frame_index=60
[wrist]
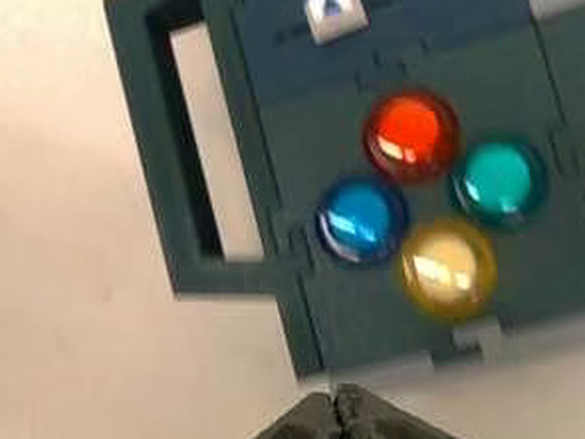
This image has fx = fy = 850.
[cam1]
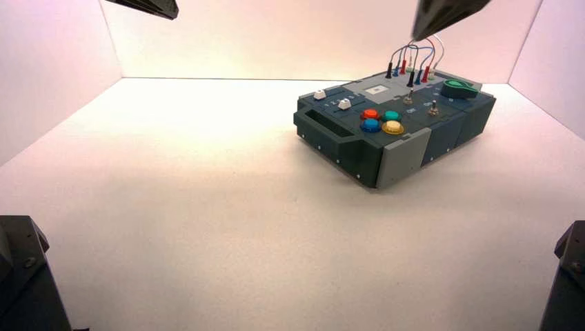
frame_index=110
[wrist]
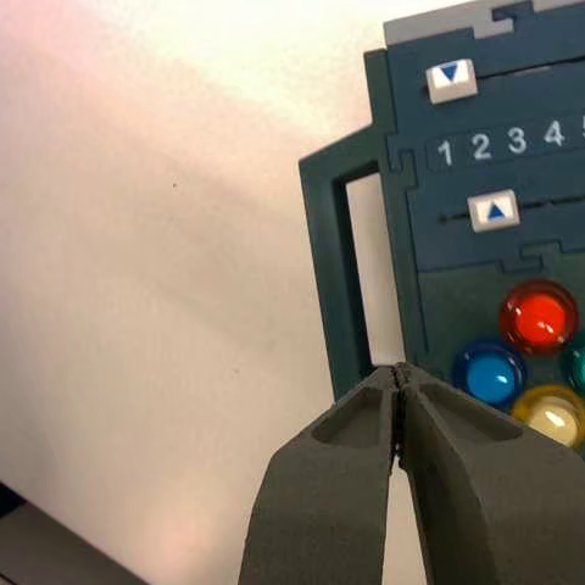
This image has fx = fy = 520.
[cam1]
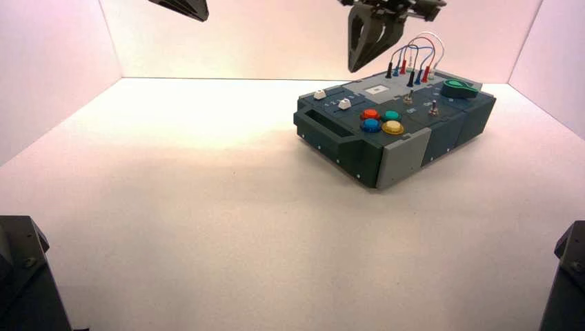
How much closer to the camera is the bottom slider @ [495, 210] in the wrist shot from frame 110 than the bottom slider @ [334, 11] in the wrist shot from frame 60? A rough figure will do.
73 mm
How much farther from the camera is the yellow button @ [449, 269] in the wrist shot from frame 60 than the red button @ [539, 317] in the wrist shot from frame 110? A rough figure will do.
62 mm
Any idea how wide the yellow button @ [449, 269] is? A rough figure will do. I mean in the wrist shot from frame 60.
32 mm
